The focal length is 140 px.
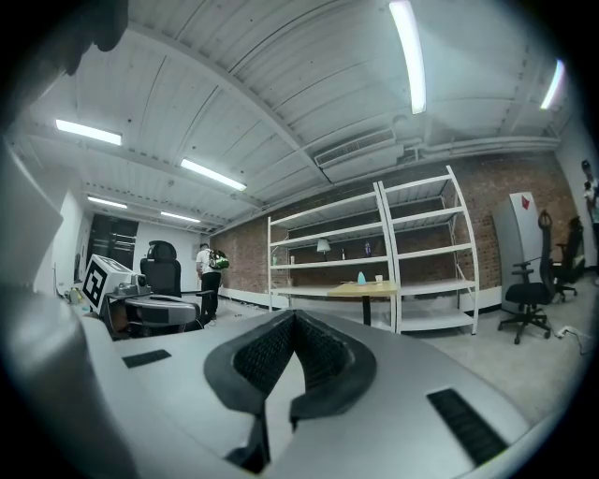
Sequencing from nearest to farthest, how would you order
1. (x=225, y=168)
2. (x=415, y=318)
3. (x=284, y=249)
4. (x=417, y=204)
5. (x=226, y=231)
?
(x=415, y=318) → (x=417, y=204) → (x=225, y=168) → (x=284, y=249) → (x=226, y=231)

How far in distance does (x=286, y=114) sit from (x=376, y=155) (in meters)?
1.44

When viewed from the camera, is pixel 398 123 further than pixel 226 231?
No

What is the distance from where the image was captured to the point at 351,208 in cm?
213.5

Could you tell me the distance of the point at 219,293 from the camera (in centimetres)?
466.8

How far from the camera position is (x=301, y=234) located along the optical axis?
3.00 meters

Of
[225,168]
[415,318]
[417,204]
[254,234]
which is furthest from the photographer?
[254,234]

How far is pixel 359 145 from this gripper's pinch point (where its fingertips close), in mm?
2380

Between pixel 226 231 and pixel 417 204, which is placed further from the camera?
pixel 226 231

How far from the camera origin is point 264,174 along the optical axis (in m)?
2.71

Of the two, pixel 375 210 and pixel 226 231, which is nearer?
pixel 375 210

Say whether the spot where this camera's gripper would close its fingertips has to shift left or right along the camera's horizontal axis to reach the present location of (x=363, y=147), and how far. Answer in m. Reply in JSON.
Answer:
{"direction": "right", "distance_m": 0.975}

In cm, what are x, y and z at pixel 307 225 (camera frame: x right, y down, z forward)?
(22.4, -30.5, 291.8)

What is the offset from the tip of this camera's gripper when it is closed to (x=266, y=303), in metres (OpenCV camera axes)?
(-0.742, 1.504, 3.188)

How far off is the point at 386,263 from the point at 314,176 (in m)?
2.18

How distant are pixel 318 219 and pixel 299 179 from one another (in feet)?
3.44

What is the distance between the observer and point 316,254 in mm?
2740

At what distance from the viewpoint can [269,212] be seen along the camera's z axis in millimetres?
3729

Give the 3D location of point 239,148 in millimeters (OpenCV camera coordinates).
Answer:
(-928, -1495, 1963)

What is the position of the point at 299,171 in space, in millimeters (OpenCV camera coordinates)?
(67, -1392, 2688)

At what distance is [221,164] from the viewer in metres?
2.24

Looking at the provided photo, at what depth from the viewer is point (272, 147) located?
2022 millimetres

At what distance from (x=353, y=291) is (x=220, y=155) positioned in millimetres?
2764

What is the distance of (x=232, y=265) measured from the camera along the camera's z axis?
14.420 feet

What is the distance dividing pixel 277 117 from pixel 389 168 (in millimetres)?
1937

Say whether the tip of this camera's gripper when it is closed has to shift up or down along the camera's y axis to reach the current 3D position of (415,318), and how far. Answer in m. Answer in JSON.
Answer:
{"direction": "down", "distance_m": 0.947}

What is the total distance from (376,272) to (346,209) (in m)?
1.13
